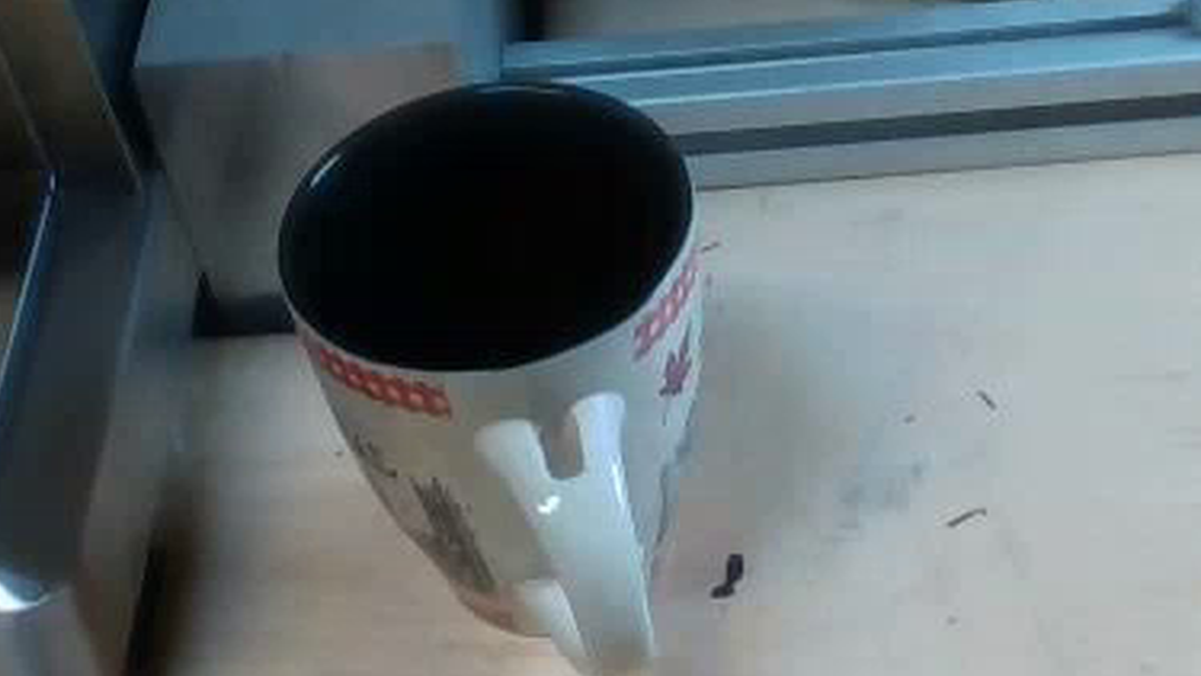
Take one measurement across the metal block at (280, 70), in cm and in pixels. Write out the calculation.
Real size ≈ 8.9 cm
Edges: (136, 70), (498, 70)
Size in the image = 498 - 136 = 362 px
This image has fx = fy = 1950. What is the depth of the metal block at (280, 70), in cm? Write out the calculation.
Depth = focal length · real size / size in the image = 1950 · 8.9 / 362 = 47.9 cm
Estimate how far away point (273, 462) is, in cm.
49.2
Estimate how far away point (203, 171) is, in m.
0.482
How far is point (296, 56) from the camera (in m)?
0.459
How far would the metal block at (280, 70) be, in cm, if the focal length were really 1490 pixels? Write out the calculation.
Depth = focal length · real size / size in the image = 1490 · 8.9 / 362 = 36.6 cm
